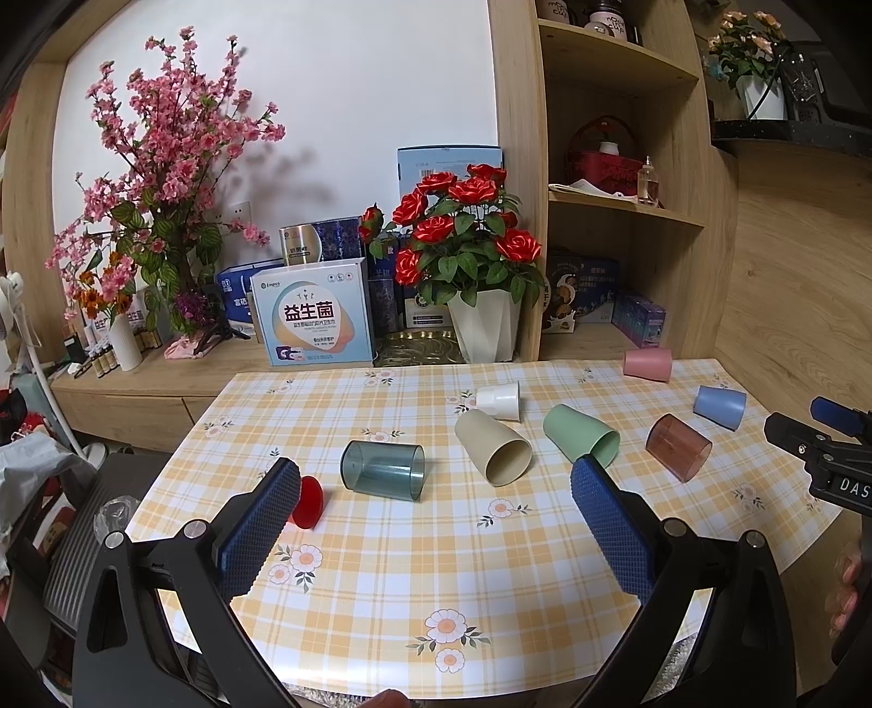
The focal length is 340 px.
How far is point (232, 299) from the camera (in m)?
0.907
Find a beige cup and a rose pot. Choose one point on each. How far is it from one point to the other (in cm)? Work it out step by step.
Beige cup: pixel (495, 448), depth ≈ 38.6 cm
Rose pot: pixel (485, 328), depth ≈ 67.6 cm
Difference across the image ≈ 17.5 cm
Depth difference = 67.6 − 38.6 = 29.0 cm
Distance = √(difference across the image² + depth difference²) = √(17.5² + 29.0²) = 33.9 cm
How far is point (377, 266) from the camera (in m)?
0.850
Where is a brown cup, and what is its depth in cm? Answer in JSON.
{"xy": [676, 446], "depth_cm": 37.2}
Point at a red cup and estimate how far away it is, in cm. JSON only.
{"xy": [652, 365], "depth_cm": 59.2}
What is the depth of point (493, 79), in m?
0.687
